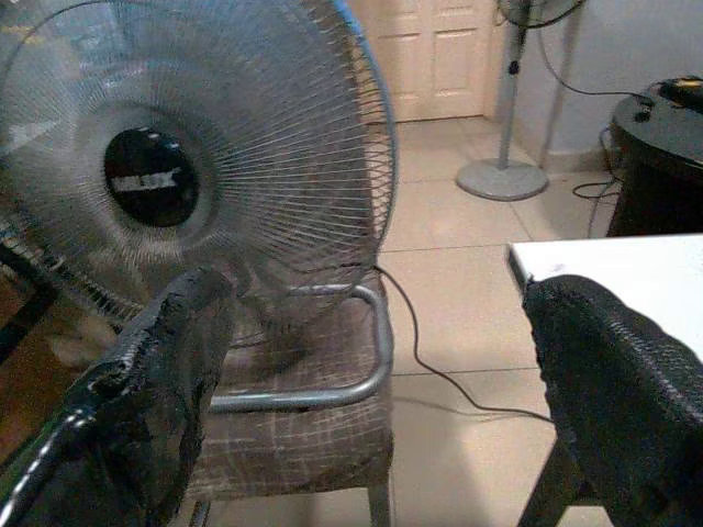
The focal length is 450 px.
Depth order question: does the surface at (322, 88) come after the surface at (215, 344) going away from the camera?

Yes.

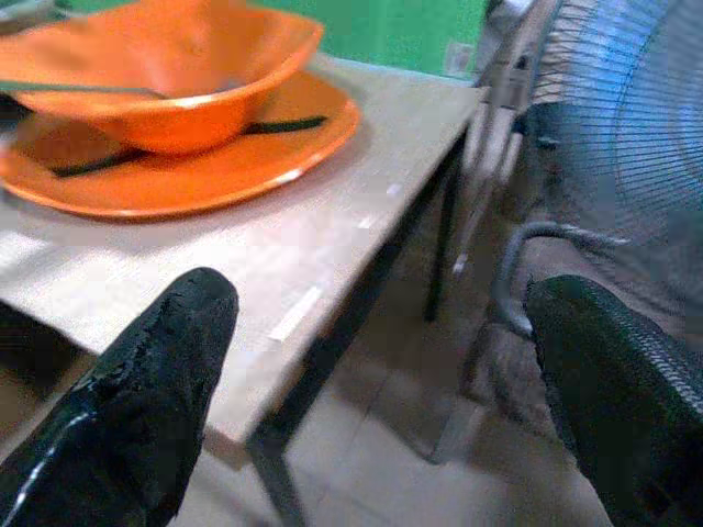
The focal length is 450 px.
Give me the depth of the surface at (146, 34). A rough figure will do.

13 in.

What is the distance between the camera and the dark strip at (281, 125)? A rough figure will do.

12 in.

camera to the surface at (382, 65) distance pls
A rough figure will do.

17 in.

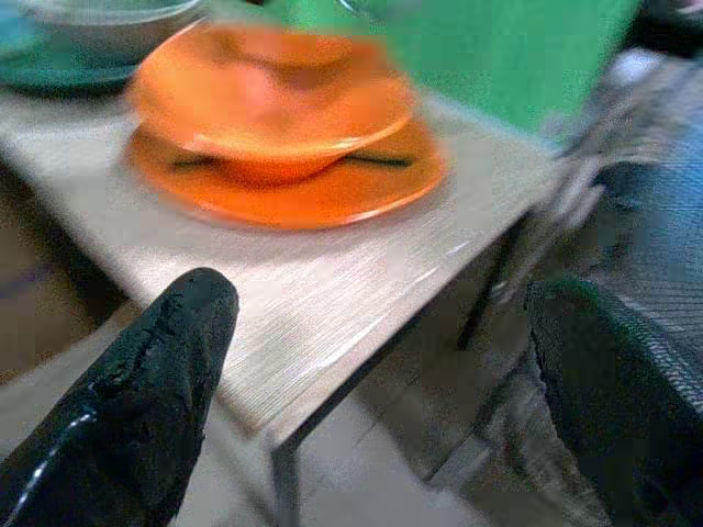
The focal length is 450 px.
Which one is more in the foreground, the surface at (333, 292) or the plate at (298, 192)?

The surface at (333, 292).

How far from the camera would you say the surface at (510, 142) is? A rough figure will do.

16 in.

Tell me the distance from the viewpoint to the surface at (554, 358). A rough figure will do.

3 in.

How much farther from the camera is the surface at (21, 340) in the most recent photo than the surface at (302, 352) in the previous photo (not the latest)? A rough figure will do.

26 in.

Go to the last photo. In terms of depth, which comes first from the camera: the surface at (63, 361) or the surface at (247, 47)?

The surface at (247, 47).

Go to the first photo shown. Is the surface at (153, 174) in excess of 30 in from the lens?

No.

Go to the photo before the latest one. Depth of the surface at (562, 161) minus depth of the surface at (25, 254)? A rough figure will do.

9 in.

